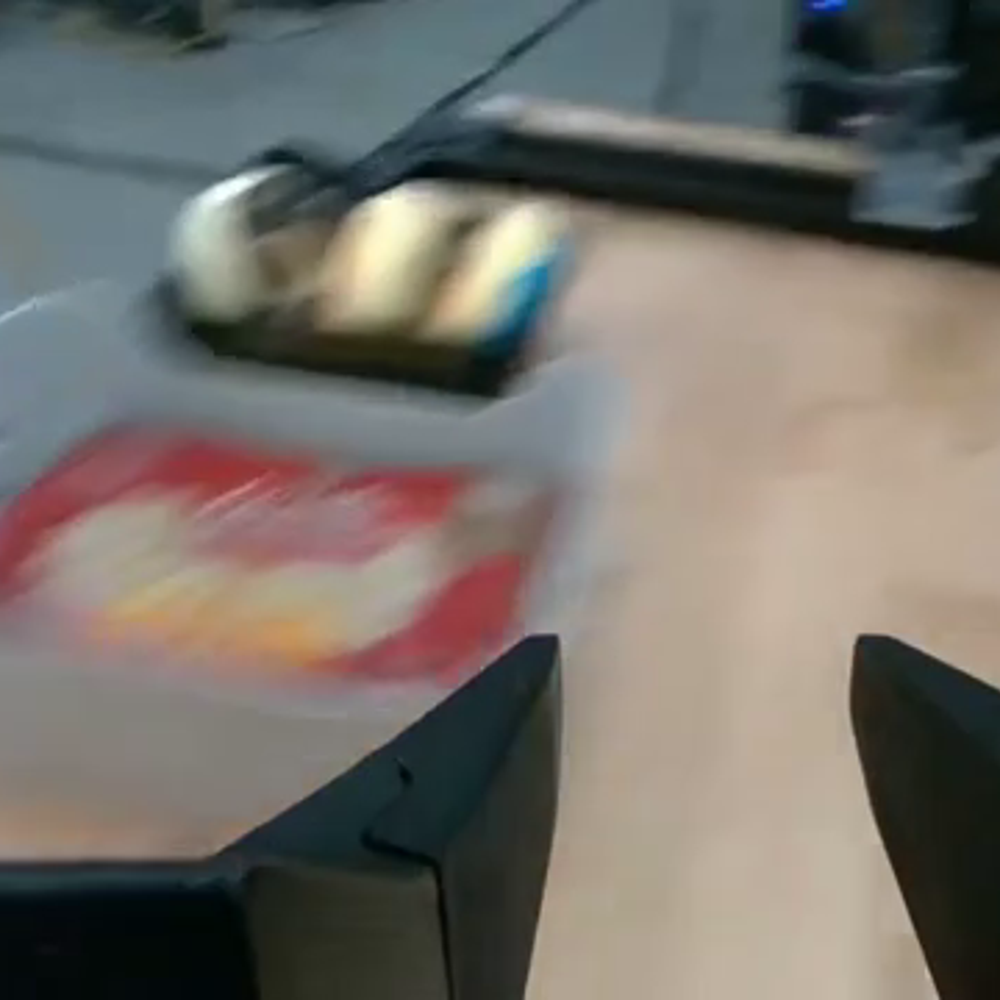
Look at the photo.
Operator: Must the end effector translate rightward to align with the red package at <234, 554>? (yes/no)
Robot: no
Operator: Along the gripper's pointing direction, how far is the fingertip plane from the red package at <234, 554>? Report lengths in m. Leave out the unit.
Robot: 0.144
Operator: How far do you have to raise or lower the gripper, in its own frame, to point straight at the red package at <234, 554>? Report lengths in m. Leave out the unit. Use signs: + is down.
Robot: 0.046
